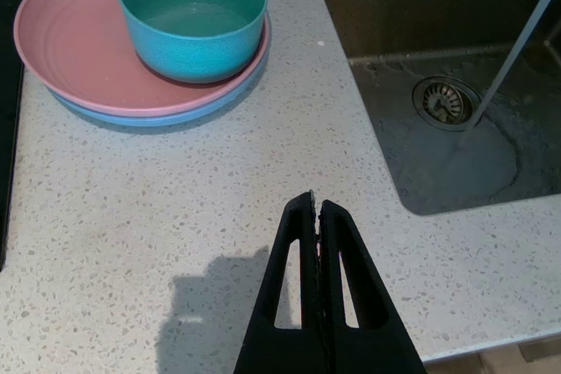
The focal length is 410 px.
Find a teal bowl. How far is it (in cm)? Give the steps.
Pixel: (191, 45)
Opposite edges: (132, 41), (259, 41)
Size in the image = 259 - 132 = 127 px
Physical size ≈ 9.6 cm
Depth = focal length · physical size / size in the image = 410 · 9.6 / 127 = 31.0 cm
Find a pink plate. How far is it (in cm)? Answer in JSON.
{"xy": [73, 45], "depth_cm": 34.0}
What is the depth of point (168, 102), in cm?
33.0
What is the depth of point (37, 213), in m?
0.292
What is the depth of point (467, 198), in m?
0.574
